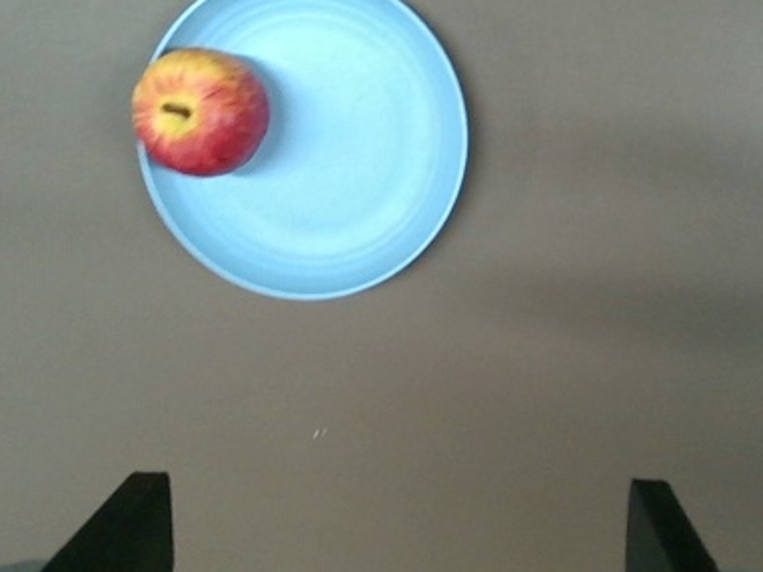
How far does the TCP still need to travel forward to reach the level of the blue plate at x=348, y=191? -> 331 millimetres.
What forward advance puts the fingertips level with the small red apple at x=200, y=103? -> 271 millimetres.
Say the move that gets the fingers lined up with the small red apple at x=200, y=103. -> Left: 127 millimetres; up: 109 millimetres.
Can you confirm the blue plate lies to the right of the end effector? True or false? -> False.
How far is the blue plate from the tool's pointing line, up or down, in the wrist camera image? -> Up: 58 millimetres.
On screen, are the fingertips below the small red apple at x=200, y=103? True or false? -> True.
